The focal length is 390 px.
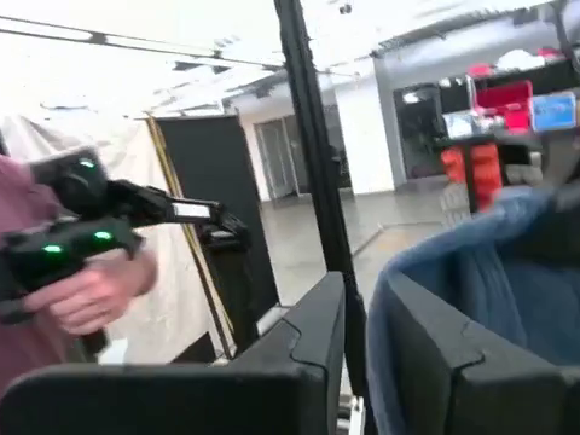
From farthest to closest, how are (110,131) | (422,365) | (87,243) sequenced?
(110,131) > (87,243) > (422,365)

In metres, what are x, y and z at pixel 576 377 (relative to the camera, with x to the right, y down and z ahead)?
(0.026, 0.015, 0.033)

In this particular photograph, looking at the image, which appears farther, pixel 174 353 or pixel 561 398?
pixel 174 353

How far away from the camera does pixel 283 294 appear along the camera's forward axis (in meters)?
3.554

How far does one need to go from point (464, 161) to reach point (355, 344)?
2078 mm

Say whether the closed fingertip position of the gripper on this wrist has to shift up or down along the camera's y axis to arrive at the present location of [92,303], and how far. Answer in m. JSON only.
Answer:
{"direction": "down", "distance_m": 0.068}

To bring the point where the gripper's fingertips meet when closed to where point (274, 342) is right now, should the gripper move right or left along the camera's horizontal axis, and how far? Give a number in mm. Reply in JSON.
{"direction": "left", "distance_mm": 22}

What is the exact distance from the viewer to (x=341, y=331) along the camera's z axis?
0.272ft

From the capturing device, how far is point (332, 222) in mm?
603

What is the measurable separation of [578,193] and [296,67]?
0.457 m

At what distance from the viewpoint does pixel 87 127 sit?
2.177 m

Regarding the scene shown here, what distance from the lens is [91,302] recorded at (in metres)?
0.403

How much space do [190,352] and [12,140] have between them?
1.516 m

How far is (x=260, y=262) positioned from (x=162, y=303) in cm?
102.0

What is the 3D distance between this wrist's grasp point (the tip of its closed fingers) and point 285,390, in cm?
7.7

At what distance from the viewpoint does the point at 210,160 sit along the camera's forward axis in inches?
114.13

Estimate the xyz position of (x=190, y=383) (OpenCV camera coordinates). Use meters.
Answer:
(-0.009, 0.015, 0.035)

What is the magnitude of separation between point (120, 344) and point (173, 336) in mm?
984

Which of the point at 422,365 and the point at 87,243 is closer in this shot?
the point at 422,365

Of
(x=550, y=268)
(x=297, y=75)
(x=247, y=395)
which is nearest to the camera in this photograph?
(x=247, y=395)

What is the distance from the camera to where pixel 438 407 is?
0.212 feet

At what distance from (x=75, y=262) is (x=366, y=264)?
3641 mm

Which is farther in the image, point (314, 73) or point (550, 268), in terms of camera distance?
point (314, 73)

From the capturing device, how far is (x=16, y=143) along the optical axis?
71.28 inches

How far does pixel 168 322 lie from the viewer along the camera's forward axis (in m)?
2.405

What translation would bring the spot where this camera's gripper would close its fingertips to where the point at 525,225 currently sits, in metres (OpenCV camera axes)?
(0.089, -0.016, 0.062)

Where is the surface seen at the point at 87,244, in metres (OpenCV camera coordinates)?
(-0.201, 0.027, 0.403)
